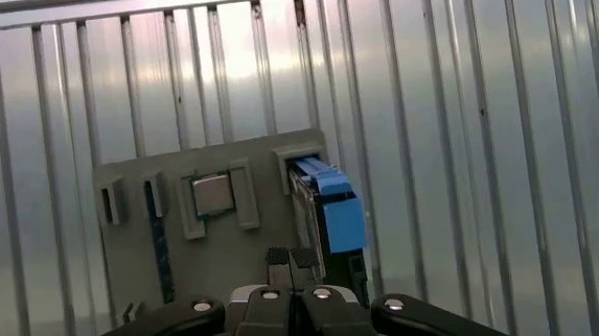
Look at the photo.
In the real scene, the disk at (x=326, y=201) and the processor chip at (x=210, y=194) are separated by 161 mm, point to point.
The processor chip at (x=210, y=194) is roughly 32 mm across.
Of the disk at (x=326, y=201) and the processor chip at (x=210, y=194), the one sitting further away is the processor chip.
